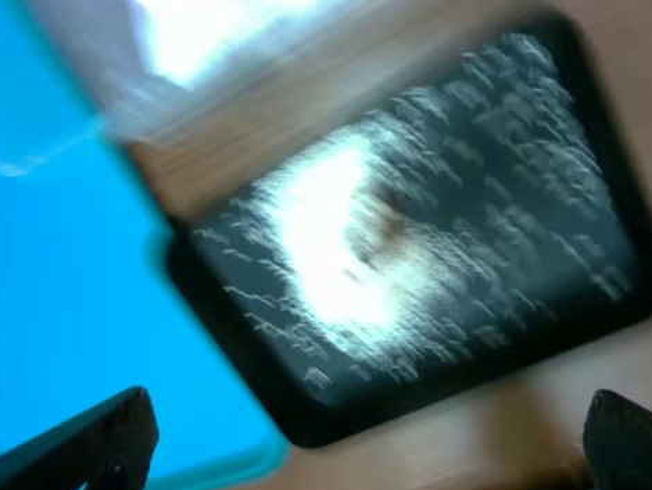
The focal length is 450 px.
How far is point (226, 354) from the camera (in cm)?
32.7
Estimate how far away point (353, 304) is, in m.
0.315
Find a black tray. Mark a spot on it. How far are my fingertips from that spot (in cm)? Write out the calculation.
Where the fingertips would meet: at (366, 413), depth: about 9.5 cm
Black tray: at (441, 250), depth: about 29.4 cm
Forward = object depth - fingertip depth = 29.4 - 9.5 = 19.9 cm
Right of the fingertips: about 4.8 cm
Down from the fingertips: about -3.3 cm
Total distance = sqrt(forward^2 + right^2 + down^2) = sqrt(19.9^2 + 4.8^2 + (-3.3)^2) = 20.7 cm
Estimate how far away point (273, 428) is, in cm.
36.3
